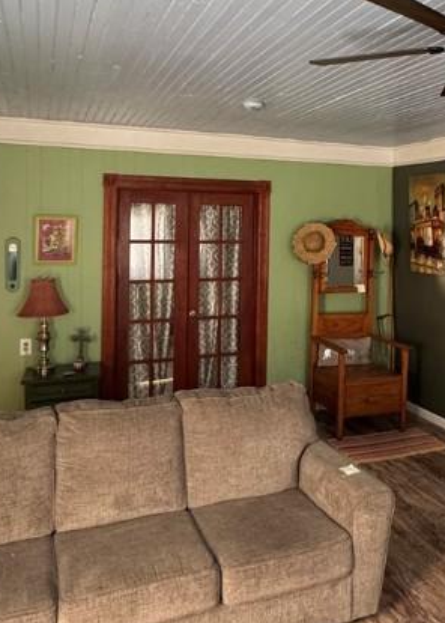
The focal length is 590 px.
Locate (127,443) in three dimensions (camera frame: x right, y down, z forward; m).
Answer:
(-0.41, 0.57, 2.73)

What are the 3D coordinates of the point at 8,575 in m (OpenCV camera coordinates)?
(-0.75, 0.93, 2.31)

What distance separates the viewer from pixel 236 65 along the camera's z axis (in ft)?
9.79

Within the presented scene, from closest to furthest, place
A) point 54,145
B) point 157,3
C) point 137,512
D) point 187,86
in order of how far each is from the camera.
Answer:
1. point 157,3
2. point 137,512
3. point 187,86
4. point 54,145

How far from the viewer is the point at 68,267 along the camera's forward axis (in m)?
4.97

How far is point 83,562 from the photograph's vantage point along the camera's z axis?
2.38m

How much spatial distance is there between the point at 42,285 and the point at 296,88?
248 centimetres

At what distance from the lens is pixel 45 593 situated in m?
2.21

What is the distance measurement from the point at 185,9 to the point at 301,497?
2.22 m

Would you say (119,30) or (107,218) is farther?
(107,218)

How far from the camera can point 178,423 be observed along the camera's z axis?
2.83 meters

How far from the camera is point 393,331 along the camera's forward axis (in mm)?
5782

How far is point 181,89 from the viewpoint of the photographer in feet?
11.6

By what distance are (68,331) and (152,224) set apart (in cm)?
112

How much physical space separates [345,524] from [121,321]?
303 cm

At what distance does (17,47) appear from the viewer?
2.92 m

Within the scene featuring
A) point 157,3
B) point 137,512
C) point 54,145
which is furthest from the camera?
point 54,145

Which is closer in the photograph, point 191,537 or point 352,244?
point 191,537

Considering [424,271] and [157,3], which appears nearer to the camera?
[157,3]

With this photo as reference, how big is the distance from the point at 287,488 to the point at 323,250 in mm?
2849

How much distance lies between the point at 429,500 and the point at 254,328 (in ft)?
7.31

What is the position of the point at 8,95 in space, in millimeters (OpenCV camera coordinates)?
(-1388, -1423, 3904)

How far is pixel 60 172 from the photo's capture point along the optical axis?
4861mm
